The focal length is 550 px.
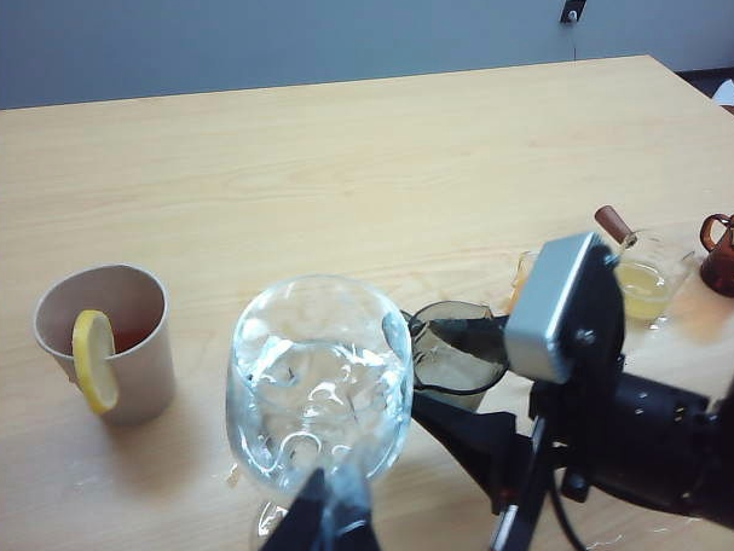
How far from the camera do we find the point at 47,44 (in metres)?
1.50

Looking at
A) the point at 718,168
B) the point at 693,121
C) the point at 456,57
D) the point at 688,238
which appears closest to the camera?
the point at 688,238

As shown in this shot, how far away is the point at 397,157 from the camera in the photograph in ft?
2.07

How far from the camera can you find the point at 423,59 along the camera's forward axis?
1996mm

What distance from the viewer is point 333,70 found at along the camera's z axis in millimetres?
1880

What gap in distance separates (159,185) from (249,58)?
1327mm

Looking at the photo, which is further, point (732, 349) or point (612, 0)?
point (612, 0)

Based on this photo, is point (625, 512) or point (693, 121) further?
point (693, 121)

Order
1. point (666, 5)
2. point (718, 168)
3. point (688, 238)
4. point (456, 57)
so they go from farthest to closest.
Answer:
point (666, 5)
point (456, 57)
point (718, 168)
point (688, 238)

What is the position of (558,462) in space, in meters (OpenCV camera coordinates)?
(0.095, 0.093, 0.271)

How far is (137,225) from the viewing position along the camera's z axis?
0.52m

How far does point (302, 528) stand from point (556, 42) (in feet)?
8.04

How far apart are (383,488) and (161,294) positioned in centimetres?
19.2

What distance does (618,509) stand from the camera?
0.37 m

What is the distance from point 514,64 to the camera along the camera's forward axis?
218.8 cm

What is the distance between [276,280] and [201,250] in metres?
0.08

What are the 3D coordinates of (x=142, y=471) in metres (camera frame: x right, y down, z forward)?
(-0.145, 0.127, 0.362)

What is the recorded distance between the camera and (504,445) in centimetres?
26.5

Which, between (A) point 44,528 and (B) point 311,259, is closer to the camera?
(A) point 44,528

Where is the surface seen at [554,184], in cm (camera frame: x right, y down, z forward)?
(21.4, -10.4, 62.0)

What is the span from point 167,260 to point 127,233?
2.03 inches

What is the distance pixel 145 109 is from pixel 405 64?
1.50 meters

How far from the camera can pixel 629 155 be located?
0.68 metres
